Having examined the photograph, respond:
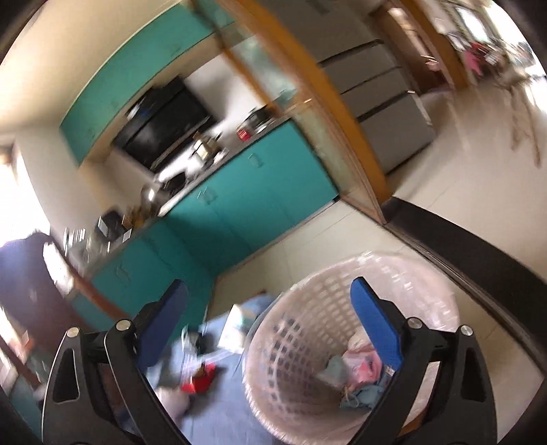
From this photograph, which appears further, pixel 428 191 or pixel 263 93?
pixel 263 93

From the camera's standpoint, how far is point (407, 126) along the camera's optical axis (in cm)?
126.4

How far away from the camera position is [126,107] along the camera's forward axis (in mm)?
1336

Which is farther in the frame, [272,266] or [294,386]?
[272,266]

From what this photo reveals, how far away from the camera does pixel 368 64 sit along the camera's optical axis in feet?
3.615

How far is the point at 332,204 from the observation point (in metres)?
1.643

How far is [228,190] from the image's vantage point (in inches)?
60.35

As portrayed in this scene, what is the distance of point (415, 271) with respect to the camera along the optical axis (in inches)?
8.33

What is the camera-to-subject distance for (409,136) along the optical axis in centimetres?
129.4

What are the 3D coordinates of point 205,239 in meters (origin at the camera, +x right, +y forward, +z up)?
(-0.521, 1.641, -0.140)

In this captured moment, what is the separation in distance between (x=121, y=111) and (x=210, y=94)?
2.877 ft

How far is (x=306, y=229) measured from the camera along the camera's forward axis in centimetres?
158.0

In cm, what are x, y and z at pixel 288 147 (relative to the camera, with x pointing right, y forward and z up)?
(13.2, 146.7, 54.6)

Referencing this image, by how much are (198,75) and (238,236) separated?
5.373 feet

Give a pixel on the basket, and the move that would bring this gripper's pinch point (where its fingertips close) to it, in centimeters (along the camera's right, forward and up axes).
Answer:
(294, 341), offset (4.0, 19.4, -17.1)

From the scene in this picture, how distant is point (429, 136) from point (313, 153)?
3.509ft

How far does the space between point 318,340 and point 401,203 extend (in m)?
1.047

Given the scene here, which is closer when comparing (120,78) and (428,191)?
(428,191)
